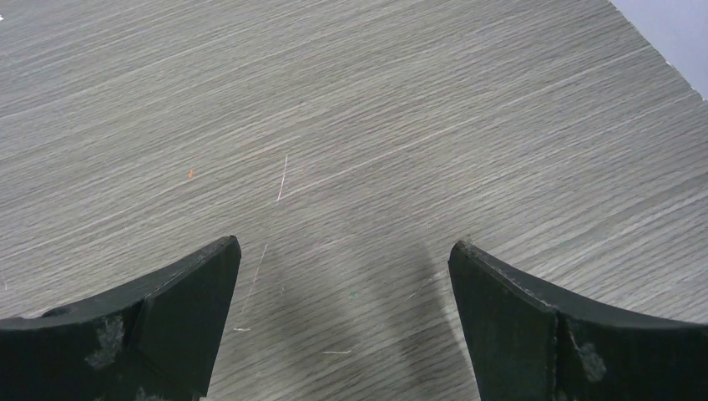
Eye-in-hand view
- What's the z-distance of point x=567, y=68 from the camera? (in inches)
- The depth is 8.7 in.
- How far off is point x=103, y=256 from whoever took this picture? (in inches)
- Approximately 7.6 in.
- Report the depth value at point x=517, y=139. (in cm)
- Close to 20.4 cm.
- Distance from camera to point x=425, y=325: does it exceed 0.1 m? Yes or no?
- yes
